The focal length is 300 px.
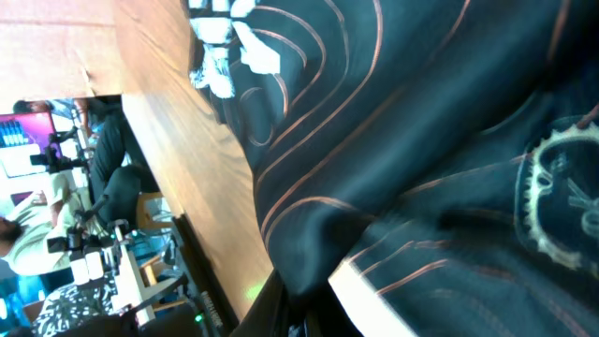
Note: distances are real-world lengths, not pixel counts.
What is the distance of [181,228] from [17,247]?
66.09 inches

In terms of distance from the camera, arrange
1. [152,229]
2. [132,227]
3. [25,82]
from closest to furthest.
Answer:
[25,82] < [132,227] < [152,229]

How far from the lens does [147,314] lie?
32.6 centimetres

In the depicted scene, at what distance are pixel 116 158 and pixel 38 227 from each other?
20.25 inches

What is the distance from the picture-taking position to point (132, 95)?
1.877 feet

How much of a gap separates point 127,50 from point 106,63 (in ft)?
0.396

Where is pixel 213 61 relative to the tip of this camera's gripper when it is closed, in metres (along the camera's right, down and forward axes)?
(-0.042, -0.089, 0.061)

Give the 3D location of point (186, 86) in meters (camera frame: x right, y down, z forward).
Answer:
(-0.120, -0.088, 0.330)

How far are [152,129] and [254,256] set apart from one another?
0.327 metres

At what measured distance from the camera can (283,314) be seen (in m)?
0.062

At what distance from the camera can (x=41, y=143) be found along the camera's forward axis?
2.051 m

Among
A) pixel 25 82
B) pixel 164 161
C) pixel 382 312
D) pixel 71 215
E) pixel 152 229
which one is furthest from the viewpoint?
pixel 152 229

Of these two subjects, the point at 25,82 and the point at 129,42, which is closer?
the point at 129,42

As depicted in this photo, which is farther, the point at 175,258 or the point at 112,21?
the point at 112,21

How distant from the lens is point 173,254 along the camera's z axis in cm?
41.6

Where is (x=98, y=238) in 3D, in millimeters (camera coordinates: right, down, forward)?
(-1078, 387, 1639)

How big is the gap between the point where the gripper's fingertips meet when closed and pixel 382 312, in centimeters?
8.8

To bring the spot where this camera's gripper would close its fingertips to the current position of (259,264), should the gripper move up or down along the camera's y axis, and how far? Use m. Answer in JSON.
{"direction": "down", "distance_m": 0.052}

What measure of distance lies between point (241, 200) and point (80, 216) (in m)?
1.715

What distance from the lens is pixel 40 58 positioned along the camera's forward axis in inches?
21.90

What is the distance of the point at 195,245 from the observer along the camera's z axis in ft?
1.376

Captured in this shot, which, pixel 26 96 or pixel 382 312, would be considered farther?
pixel 26 96

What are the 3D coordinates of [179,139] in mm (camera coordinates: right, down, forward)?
(-150, -35, 388)

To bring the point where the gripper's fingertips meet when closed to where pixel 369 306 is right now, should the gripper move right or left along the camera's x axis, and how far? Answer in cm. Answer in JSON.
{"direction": "right", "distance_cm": 4.0}

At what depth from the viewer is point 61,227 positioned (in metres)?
1.531

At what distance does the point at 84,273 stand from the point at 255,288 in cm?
187.4

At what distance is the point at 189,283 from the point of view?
369mm
